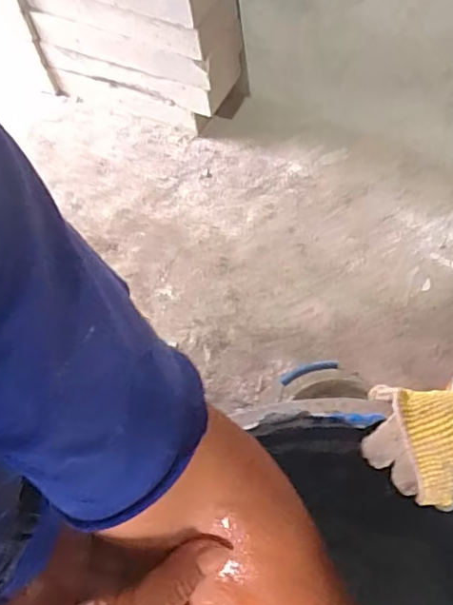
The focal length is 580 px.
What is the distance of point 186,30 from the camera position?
1515mm

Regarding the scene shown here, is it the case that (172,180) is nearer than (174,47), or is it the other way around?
(174,47)

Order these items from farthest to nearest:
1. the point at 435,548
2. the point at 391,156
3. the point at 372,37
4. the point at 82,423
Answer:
the point at 391,156 > the point at 372,37 > the point at 435,548 > the point at 82,423

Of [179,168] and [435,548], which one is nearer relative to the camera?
[435,548]

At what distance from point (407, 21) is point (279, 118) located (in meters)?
0.579

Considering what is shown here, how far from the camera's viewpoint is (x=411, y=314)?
147.2 cm

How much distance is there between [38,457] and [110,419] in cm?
3.3

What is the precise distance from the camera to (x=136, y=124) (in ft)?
6.266

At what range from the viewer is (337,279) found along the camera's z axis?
1.568m

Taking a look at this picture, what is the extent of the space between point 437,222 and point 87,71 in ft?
3.846

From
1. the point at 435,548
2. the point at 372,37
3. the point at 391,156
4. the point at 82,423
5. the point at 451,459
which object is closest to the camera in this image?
the point at 82,423

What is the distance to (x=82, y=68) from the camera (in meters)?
1.868

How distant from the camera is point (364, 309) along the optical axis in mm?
1505

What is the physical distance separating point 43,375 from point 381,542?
43.4 cm

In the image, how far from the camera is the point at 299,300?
153.4 centimetres

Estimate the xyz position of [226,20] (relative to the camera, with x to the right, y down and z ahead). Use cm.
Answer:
(0.3, -77.6, 162.6)

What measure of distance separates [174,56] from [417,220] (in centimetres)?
81.1

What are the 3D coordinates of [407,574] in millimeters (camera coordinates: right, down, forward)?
(173, 259, 530)

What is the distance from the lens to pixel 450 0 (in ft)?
4.472

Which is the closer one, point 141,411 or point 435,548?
point 141,411

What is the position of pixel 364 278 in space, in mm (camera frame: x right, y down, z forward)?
(374, -65, 1543)

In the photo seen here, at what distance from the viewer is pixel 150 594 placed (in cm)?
28.0

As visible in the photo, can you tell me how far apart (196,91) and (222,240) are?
43.7cm
